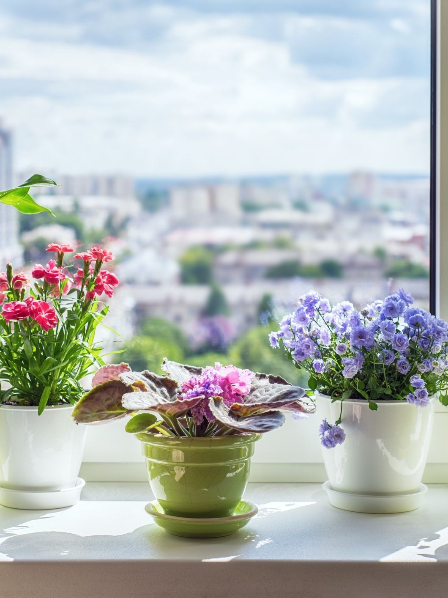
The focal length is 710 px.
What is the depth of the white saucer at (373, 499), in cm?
109.2
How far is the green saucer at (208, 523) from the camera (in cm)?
97.9
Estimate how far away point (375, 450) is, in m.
1.08
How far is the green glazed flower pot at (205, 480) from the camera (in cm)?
96.9
